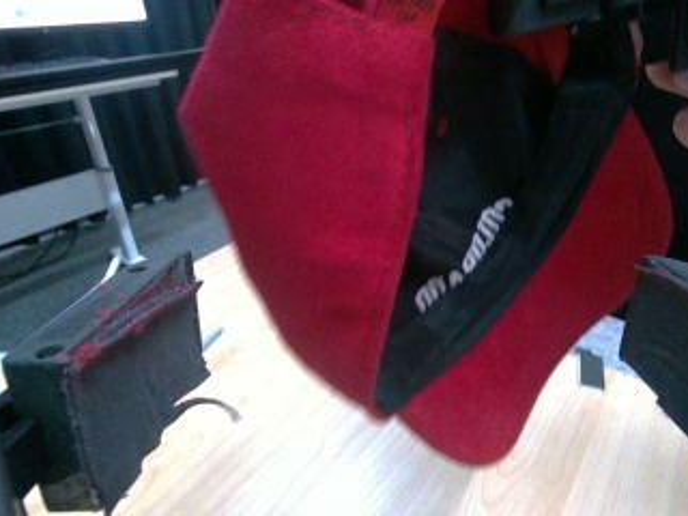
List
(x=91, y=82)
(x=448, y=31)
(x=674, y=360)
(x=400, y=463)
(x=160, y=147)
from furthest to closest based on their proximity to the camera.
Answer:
(x=160, y=147), (x=91, y=82), (x=400, y=463), (x=448, y=31), (x=674, y=360)

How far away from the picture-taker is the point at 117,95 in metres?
2.084

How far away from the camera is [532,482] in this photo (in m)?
0.341

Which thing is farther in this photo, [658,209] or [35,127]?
[35,127]

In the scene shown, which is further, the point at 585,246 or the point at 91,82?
the point at 91,82

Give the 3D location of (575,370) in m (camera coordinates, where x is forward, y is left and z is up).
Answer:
(0.437, -0.223, -0.109)

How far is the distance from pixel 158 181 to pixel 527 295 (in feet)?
7.908

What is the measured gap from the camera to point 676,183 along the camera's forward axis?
38.18 inches

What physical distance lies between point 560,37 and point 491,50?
0.029 m

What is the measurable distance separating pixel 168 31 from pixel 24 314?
4.534 feet

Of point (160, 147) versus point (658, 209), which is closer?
point (658, 209)

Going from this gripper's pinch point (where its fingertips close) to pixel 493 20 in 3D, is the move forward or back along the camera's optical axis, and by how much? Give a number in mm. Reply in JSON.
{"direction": "forward", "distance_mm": 65}

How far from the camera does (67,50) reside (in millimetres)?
1864

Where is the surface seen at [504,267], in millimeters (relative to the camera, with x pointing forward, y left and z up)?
(224, -78, -5)

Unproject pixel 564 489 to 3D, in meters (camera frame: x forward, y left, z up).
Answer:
(0.335, -0.163, -0.171)

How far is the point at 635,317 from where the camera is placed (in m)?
0.089

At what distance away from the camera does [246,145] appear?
0.367 ft

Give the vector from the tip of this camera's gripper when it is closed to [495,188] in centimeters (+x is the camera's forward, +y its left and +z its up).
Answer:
(10.8, -5.7, 4.1)

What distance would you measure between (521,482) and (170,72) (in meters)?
1.261

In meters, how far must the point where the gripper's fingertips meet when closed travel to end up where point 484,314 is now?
0.116

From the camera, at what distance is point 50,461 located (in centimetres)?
6.3

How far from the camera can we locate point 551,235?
0.720 feet

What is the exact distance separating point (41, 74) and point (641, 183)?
45.92 inches

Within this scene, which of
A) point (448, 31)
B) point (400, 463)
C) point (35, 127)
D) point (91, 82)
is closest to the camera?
point (448, 31)

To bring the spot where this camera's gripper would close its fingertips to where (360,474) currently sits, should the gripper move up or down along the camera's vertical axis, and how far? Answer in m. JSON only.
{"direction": "down", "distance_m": 0.159}

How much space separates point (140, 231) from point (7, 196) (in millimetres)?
656

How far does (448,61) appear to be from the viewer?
18.9 centimetres
